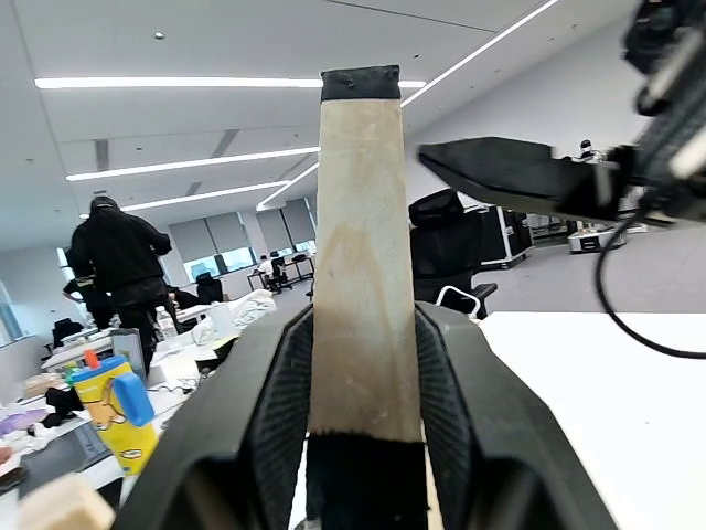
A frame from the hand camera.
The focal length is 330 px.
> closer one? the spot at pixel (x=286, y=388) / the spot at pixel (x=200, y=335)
The spot at pixel (x=286, y=388).
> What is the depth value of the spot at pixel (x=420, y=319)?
I'd say 87 mm.
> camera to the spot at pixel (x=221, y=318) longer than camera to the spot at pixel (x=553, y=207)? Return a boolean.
true
